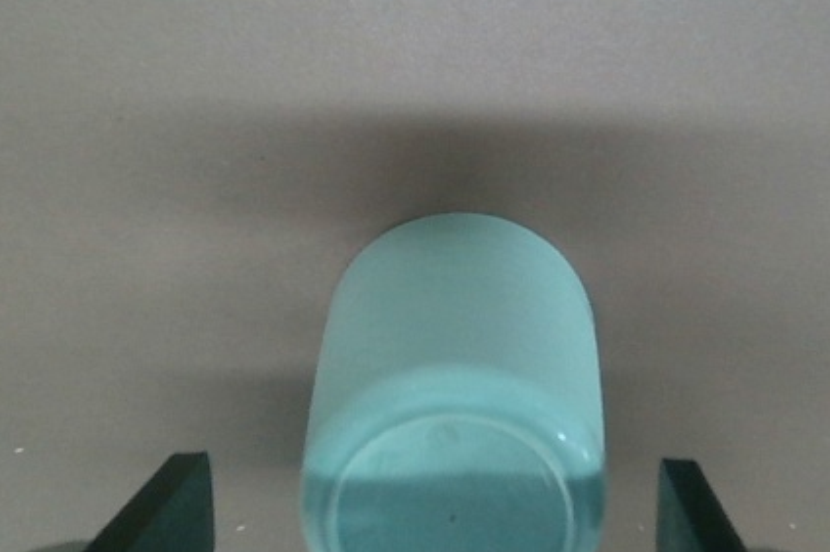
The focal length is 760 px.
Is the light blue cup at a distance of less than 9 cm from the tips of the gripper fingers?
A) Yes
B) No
A)
